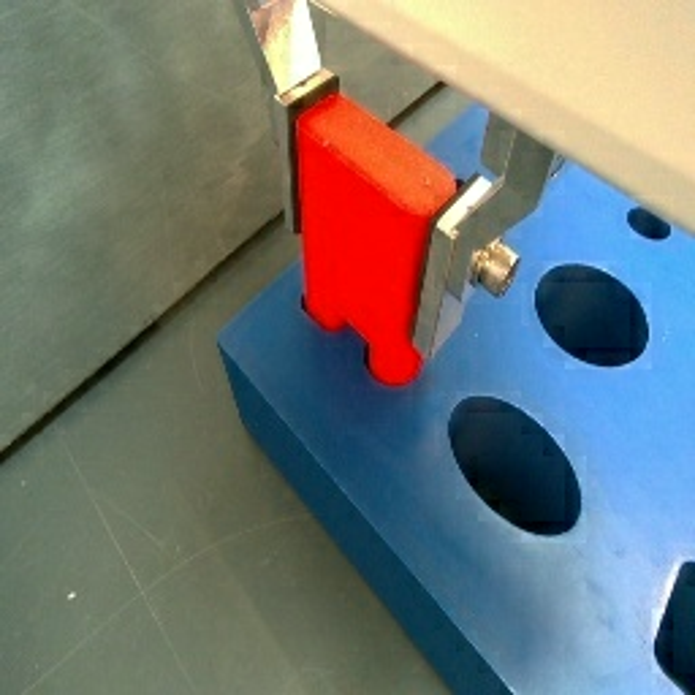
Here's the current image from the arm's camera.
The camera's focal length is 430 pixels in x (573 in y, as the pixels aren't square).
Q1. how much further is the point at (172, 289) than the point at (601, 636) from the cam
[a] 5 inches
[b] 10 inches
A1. a

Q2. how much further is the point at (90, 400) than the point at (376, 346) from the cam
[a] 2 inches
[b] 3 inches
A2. b

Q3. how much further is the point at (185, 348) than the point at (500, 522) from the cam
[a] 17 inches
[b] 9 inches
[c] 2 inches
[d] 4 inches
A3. d

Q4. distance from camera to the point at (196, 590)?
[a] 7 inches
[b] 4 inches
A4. a

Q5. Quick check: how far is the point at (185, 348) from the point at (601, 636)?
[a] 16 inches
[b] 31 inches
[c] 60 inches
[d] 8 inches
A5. d

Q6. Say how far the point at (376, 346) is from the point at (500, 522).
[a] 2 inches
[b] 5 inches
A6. a

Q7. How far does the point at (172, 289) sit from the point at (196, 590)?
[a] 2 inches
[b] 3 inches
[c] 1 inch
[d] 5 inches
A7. d

